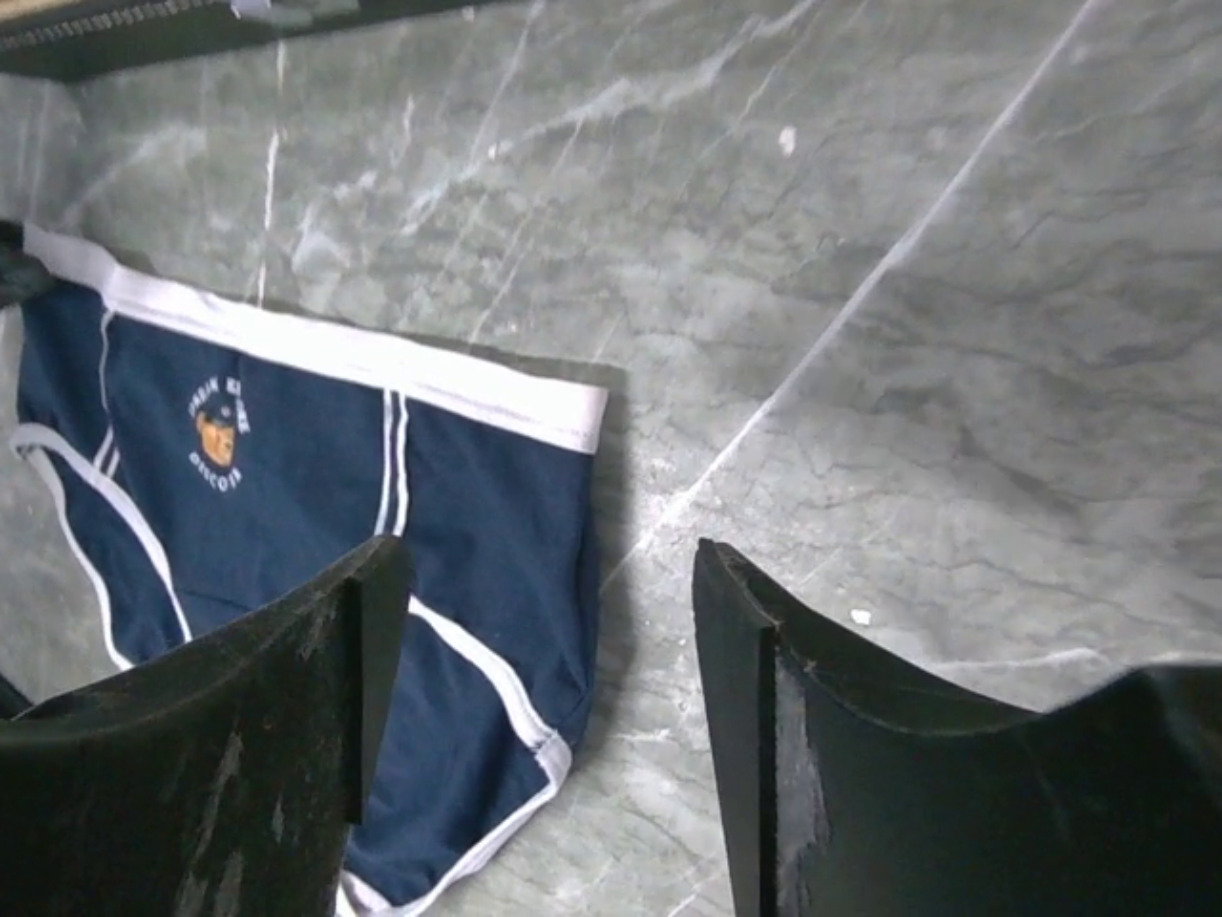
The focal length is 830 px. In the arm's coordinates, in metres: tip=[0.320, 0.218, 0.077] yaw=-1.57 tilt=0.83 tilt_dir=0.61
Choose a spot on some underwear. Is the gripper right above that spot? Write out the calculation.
Underwear: pixel (245, 438)
Going straight down, the gripper lands at: (708, 480)
Gap right in the image ≈ -0.162 m
Gap up in the image ≈ -0.003 m
Image right, in the arm's axes = (cos(yaw), sin(yaw)) = (cos(-1.57), sin(-1.57)) = (0.001, -1.000)
Image up, in the arm's axes = (-sin(yaw), cos(yaw)) = (1.000, 0.001)
Move = gap right · image right + gap up · image up = -0.162 · (0.001, -1.000) + (-0.003) · (1.000, 0.001) = (-0.003, 0.162) m
Goal = tip + move = (0.320, 0.218) + (-0.003, 0.162) = (0.317, 0.380) m
Distance to move = √((-0.003)² + 0.162²) = 0.162 m
Lined up (within 0.02 m)? 0.162 ≥ 0.02, so no
